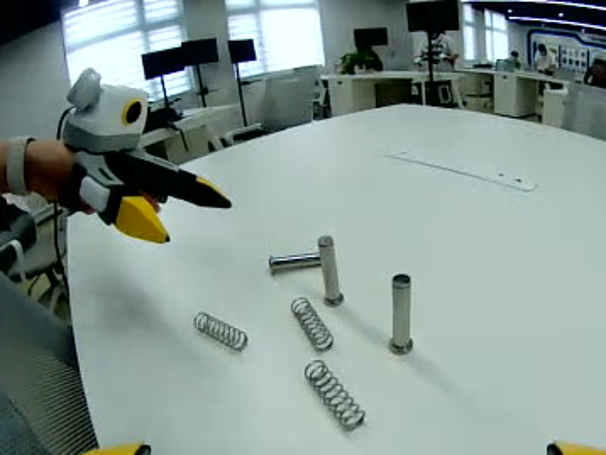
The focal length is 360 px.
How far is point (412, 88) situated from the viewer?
13.075 feet

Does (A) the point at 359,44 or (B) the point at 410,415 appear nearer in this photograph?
(B) the point at 410,415

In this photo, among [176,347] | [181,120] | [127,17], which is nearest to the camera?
[176,347]

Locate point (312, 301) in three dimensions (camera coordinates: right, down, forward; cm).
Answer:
(0.8, 6.3, 29.9)

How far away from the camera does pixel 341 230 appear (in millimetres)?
408

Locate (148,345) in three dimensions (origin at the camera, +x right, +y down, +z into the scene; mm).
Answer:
(-139, 98, 280)

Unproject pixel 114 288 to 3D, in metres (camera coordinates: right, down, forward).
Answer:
(-0.228, 0.064, 0.381)

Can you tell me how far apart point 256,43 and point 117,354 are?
5.17 m

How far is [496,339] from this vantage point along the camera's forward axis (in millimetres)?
221

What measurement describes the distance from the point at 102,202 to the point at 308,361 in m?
0.19

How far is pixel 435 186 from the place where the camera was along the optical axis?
1.603 feet

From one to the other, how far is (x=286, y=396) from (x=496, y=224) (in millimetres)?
307

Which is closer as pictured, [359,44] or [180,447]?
[180,447]

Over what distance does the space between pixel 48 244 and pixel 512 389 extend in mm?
2303

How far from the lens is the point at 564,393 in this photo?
163 mm

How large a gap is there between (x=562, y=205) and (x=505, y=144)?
335 millimetres

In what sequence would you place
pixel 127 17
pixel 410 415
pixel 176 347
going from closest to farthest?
pixel 410 415
pixel 176 347
pixel 127 17

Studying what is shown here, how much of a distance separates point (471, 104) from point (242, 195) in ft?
18.82

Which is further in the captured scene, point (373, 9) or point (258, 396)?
point (373, 9)

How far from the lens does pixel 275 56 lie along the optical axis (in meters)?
4.82

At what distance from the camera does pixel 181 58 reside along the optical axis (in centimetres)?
385.5

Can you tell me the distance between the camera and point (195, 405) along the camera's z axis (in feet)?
0.71

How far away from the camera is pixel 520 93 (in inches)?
170.20
